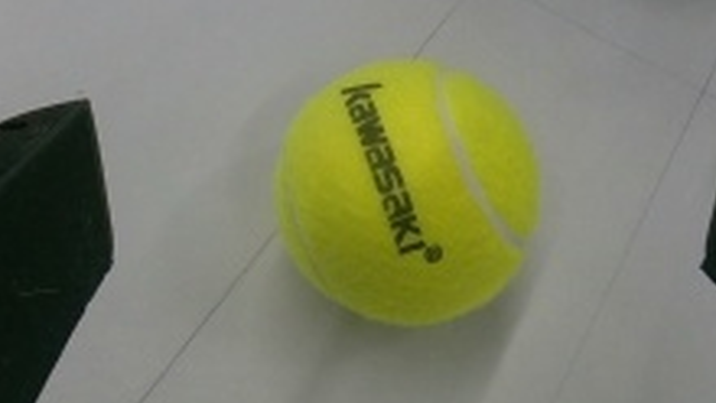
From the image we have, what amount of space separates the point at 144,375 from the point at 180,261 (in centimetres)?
3.3

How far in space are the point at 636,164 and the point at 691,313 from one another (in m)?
0.053

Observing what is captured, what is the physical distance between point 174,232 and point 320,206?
6.7 cm

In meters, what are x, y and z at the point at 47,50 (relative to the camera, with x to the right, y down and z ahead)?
(-0.102, -0.050, 0.233)

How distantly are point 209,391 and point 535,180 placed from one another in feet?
0.327

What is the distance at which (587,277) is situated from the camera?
213 mm

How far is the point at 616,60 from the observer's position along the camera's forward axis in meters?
0.258

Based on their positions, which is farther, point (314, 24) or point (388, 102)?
point (314, 24)

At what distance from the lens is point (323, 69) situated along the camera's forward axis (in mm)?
241

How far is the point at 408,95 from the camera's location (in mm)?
159

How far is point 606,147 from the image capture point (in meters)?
0.237

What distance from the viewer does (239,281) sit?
0.201m

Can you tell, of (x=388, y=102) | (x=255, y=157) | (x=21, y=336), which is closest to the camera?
(x=21, y=336)

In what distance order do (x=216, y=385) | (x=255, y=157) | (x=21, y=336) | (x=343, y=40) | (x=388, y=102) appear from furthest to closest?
1. (x=343, y=40)
2. (x=255, y=157)
3. (x=216, y=385)
4. (x=388, y=102)
5. (x=21, y=336)

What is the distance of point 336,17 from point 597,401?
15.4 cm

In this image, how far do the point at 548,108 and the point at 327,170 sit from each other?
116 millimetres

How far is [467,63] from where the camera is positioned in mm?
249

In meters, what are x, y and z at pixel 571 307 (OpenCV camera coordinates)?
(0.063, 0.031, 0.208)

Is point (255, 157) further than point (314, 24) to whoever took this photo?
No

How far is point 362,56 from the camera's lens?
0.246 metres

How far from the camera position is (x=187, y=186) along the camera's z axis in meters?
0.214

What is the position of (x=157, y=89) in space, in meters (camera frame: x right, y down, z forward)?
(-0.065, -0.036, 0.230)

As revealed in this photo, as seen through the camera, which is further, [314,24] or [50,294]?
[314,24]
